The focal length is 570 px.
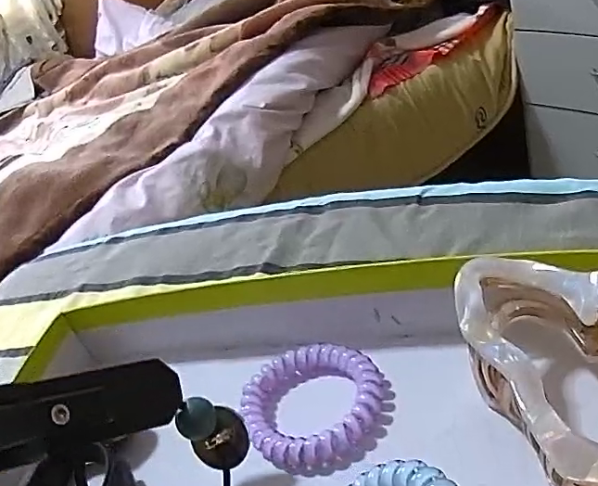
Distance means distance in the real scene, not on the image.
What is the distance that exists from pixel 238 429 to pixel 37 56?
2.764m

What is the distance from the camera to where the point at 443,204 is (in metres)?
0.280

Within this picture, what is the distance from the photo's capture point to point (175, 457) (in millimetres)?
199

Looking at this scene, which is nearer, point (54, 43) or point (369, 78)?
point (369, 78)

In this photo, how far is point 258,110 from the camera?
0.690 m

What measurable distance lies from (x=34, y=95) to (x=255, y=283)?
2437mm

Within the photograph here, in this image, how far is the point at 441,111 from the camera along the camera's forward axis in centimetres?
86.8

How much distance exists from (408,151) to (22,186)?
566mm

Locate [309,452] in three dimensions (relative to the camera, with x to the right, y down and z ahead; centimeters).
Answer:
(0.2, 6.5, 17.3)

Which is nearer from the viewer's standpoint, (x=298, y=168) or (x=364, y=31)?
(x=298, y=168)

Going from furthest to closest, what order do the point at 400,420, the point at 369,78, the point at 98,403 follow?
1. the point at 369,78
2. the point at 400,420
3. the point at 98,403

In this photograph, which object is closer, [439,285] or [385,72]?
[439,285]

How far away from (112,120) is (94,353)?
2.700ft

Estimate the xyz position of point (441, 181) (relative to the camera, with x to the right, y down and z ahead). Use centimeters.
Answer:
(23.4, -10.7, 94.1)

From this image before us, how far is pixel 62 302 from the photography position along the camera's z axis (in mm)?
345

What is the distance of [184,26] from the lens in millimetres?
1339

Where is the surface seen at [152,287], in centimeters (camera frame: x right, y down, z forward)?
(-8.2, 2.1, 31.3)

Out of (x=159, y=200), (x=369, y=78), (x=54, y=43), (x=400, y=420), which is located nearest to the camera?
(x=400, y=420)

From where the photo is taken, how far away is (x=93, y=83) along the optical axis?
144.6 cm

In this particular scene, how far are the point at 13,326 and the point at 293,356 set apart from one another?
0.244 meters

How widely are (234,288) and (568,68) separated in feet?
2.684

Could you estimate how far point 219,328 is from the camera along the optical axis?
0.234 m

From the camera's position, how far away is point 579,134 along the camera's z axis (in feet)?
2.901
